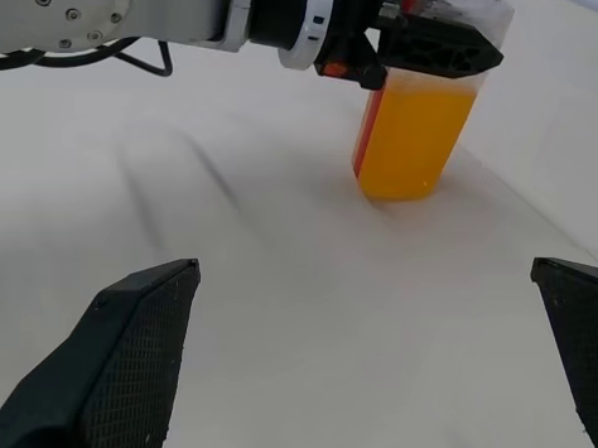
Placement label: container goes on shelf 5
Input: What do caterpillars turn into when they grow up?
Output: Caterpillars turn into butterflies or moths.
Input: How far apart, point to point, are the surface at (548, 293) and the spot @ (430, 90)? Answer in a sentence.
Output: As the crow flies, the surface at (548, 293) to the spot @ (430, 90) is 21.9 cm.
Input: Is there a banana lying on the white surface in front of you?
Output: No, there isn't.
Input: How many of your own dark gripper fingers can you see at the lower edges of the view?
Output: Two.
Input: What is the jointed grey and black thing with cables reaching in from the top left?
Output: A robot arm.
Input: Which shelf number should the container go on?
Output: The container should go on shelf 5.
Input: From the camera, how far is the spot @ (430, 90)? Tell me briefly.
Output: The spot @ (430, 90) is at a depth of 29.3 cm.
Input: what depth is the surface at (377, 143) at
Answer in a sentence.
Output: The camera is separated from the surface at (377, 143) by 32.2 cm.
